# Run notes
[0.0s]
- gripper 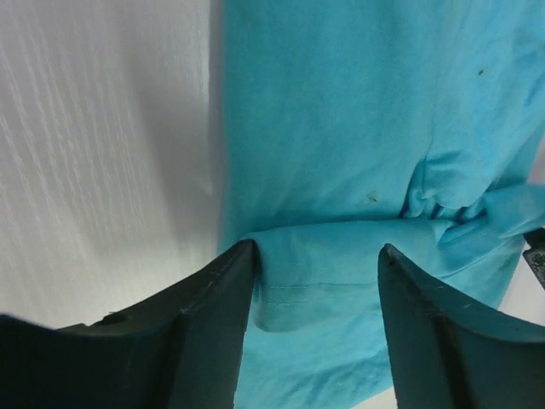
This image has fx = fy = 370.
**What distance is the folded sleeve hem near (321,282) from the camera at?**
0.162m

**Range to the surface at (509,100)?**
0.177m

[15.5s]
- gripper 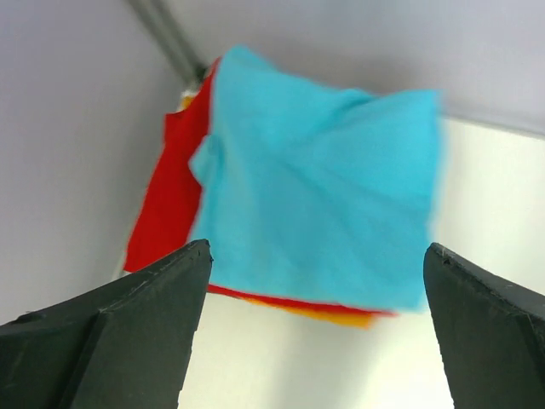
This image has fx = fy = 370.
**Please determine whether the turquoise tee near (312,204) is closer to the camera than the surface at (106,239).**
Yes

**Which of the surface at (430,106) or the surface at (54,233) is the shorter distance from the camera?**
The surface at (430,106)

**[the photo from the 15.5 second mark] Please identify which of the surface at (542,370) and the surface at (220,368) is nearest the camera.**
The surface at (542,370)

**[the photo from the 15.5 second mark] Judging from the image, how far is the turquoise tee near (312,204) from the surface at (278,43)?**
0.226m

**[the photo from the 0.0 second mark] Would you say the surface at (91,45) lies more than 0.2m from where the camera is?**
No

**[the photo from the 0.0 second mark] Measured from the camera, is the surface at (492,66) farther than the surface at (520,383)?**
Yes

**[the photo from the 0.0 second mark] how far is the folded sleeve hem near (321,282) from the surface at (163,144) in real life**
0.086m

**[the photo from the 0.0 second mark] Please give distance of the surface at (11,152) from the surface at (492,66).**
0.196m

